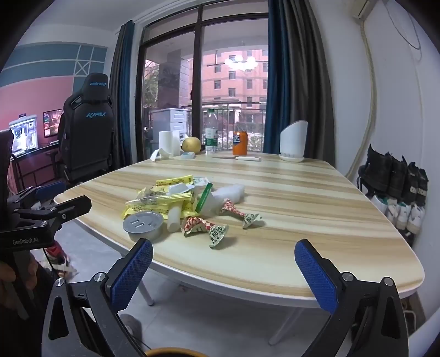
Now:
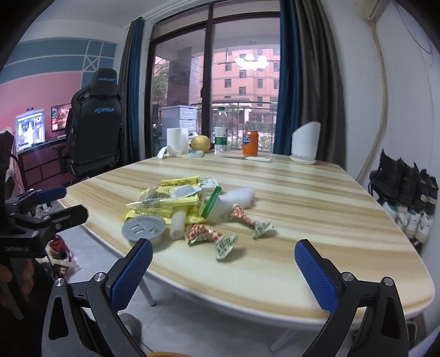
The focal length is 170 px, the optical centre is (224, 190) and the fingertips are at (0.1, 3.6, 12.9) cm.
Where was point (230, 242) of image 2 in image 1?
[221, 231]
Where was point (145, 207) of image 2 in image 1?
[143, 205]
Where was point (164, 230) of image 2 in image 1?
[161, 224]
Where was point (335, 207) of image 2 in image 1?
[324, 200]
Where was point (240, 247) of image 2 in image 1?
[232, 236]
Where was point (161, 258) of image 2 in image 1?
[160, 249]
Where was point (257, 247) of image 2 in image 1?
[247, 236]
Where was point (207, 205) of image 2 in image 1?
[200, 201]
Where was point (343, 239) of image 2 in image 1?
[331, 228]
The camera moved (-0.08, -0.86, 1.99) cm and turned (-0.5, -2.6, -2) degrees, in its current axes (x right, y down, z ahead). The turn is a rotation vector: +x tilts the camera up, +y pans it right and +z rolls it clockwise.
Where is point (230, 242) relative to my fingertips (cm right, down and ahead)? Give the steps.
In image 1: (221, 231)
Lens distortion: small
Without the rotation = (221, 231) rotated by (0.5, 2.6, 2) degrees = (227, 229)
Disparity in y = 229 − 242 = -13 px
Pixels from centre = 229 − 190 = 39 px
Depth = (focal length × move down − pixels from centre × move ahead) / disparity = (170 × (-0.86) − 39 × 1.99) / (-13) = (-146.2 − 77.61) / (-13) = -223.81 / (-13) = 17.2 cm
Right of the camera ≈ 0.6 cm
Down from the camera ≈ 5.5 cm
Offset = (right, down, depth) − fingertips = (0.6, 5.5, 17.2) − (0.1, 3.6, 12.9) = (0.5, 1.9, 4.3) cm
If I closed now, would that point be between the fingertips? no
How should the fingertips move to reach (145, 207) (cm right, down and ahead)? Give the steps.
In image 1: (143, 205)
Lens distortion: small
Without the rotation = (143, 205) rotated by (0.5, 2.6, 2) degrees = (152, 201)
Disparity in x = 152 − 145 = 7 px, too small to triangulate
Depth ≈ 22.8 cm
Right of the camera ≈ -11.4 cm
Down from the camera ≈ 2.5 cm
Offset = (right, down, depth) − fingertips = (-11.4, 2.5, 22.8) − (0.1, 3.6, 12.9) = (-11.5, -1.1, 9.9) cm
If I closed now, would that point be between the fingertips? no
